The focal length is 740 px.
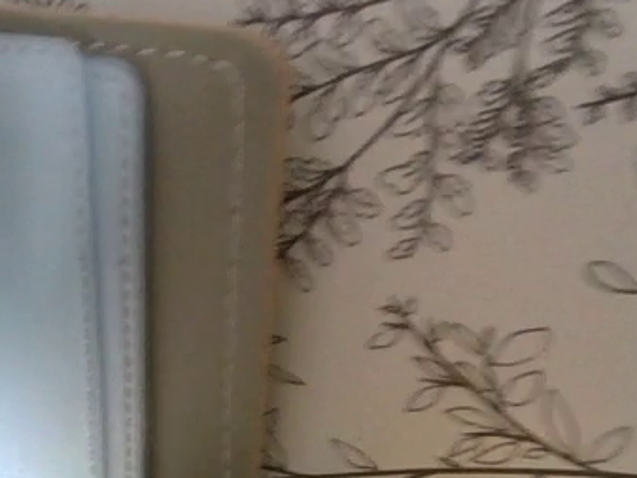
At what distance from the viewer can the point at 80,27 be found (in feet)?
0.26

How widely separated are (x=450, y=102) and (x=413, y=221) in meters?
0.01

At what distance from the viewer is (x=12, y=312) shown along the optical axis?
0.09 m

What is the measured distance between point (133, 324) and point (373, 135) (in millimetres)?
35

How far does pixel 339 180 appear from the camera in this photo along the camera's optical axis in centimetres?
7.9

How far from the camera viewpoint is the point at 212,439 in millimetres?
89

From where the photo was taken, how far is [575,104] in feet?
0.24

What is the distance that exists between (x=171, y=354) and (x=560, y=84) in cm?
5.1

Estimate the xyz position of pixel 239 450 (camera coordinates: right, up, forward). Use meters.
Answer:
(-0.010, -0.026, 0.089)

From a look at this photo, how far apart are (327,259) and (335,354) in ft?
0.04

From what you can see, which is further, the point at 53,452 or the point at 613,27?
the point at 53,452

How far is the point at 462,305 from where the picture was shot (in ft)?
0.26

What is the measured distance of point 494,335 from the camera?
0.264 ft

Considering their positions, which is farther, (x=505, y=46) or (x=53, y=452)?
(x=53, y=452)

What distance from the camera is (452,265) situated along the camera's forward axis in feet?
0.26

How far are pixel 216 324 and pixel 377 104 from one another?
3.0 centimetres

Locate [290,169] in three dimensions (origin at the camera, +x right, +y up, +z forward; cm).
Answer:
(-0.3, 0.7, 8.0)

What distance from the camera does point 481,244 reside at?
0.08m

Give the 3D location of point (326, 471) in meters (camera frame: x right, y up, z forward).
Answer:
(0.001, -0.028, 0.090)
